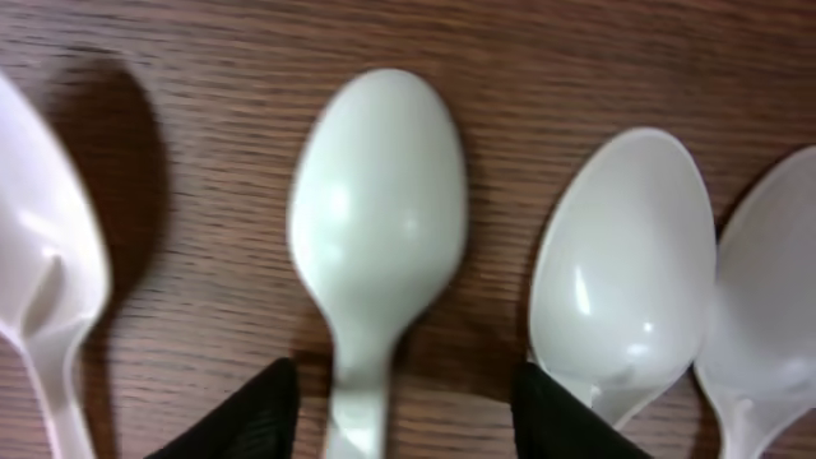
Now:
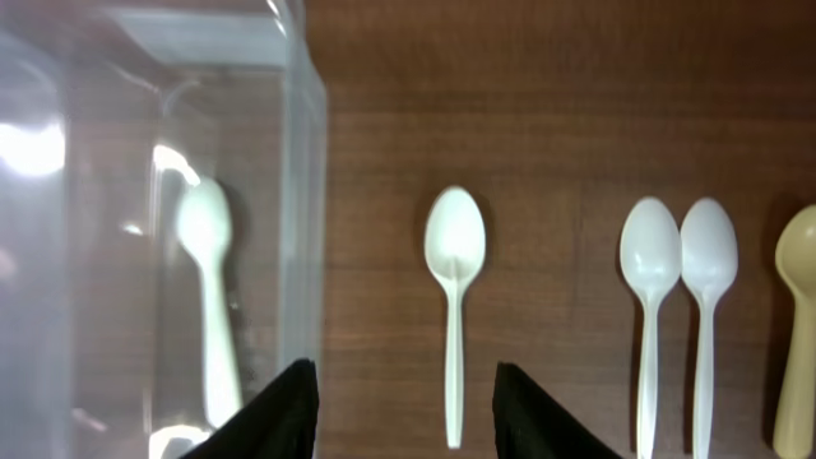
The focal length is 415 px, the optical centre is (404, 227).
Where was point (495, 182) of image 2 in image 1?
[168, 33]
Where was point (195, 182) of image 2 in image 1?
out of view
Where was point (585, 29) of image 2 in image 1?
out of view
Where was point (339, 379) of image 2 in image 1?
out of view
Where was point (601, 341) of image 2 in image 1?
out of view
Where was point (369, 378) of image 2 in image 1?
out of view
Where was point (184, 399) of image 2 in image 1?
out of view
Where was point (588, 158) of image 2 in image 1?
out of view
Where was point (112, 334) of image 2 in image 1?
out of view
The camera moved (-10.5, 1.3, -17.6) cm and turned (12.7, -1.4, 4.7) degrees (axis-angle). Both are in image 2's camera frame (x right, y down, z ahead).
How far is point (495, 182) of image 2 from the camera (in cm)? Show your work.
Match in image 1: (168, 33)
Lens distortion: small
Without the rotation = (168, 33) rotated by (-12.7, 1.4, -4.7) degrees = (186, 155)
Disparity in x = 186 − 495 = -309 px
Pixels from centre = 186 − 404 = -218 px
Depth = (focal length × move right − pixels from centre × move ahead) / disparity = (415 × (-10.5) − (-218) × (-17.6)) / (-309) = (-4357.5 − 3836.8) / (-309) = -8194.3 / (-309) = 26.5 cm
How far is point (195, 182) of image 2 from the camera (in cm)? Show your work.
Match in image 1: out of view, so can't triangulate
Depth ≈ 26.6 cm
